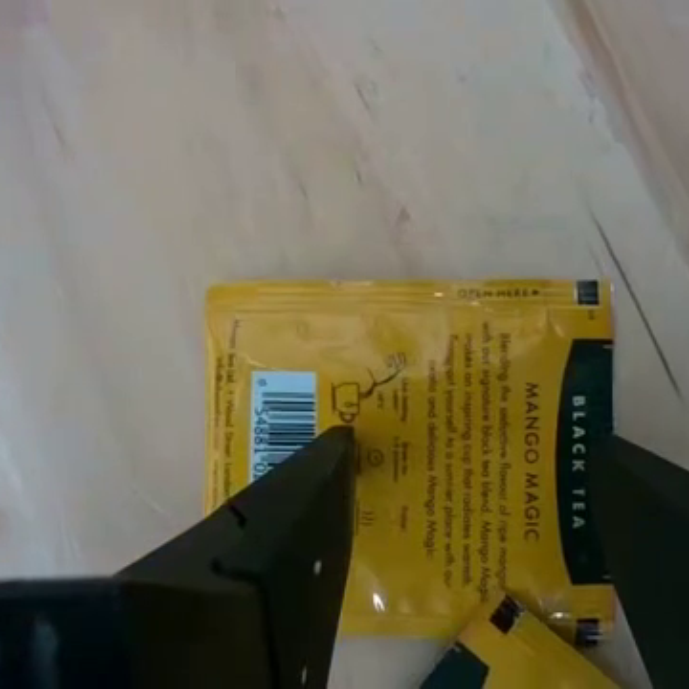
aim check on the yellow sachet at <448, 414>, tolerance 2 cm Yep
